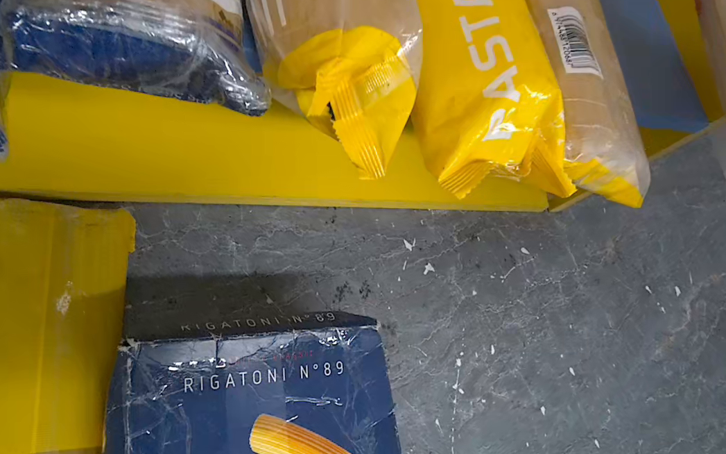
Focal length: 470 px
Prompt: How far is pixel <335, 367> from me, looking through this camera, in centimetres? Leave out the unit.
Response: 25.2

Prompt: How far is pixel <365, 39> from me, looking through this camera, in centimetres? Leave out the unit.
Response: 16.4

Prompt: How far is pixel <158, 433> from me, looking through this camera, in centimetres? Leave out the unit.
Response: 19.7

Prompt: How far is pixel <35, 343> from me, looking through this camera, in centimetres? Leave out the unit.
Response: 21.6

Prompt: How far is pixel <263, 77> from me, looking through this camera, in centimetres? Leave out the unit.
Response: 17.2

